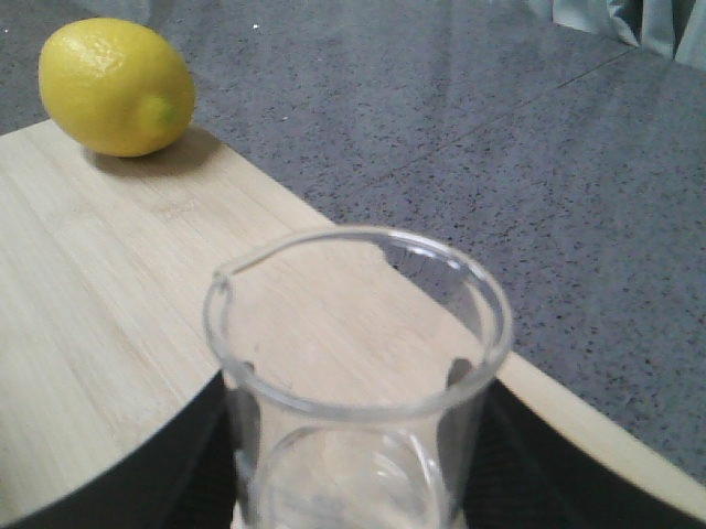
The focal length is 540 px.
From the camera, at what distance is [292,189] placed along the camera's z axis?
294mm

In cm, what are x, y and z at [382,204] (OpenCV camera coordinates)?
(1.3, -2.5, 28.2)

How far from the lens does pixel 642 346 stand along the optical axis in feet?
0.69

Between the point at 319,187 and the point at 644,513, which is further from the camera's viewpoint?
the point at 319,187

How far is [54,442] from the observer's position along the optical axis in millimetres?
165

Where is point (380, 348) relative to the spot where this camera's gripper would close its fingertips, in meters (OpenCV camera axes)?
(0.007, 0.002, 0.073)

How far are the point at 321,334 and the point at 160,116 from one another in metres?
0.14

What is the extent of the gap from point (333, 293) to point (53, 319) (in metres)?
0.10

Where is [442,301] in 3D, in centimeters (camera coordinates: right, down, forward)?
(3.5, 2.0, 22.1)

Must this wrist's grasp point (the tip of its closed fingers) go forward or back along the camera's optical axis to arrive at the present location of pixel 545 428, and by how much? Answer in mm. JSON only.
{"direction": "back", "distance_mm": 30}

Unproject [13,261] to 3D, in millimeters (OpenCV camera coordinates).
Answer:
(-141, 4, 224)

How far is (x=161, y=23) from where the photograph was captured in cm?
48.8

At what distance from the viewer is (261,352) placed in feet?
0.61

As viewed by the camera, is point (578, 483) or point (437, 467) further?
point (437, 467)

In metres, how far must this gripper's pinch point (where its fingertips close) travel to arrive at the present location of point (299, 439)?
0.03

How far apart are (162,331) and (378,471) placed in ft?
0.34

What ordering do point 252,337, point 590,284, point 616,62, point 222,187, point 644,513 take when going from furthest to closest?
point 616,62 > point 222,187 > point 590,284 > point 252,337 > point 644,513

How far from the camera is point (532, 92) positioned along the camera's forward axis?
37.4 cm

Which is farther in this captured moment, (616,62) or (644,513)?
(616,62)

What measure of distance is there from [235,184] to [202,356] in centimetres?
10.3

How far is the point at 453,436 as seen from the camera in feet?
0.36

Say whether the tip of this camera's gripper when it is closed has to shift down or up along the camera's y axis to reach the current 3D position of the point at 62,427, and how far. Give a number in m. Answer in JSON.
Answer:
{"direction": "down", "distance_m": 0.022}

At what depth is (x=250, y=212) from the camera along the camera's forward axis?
24.8cm

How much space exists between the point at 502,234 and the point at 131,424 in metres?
0.18

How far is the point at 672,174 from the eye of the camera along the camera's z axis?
29.7cm

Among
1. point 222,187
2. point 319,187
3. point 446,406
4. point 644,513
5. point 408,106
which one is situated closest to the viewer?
point 644,513

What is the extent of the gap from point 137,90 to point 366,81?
0.625 ft
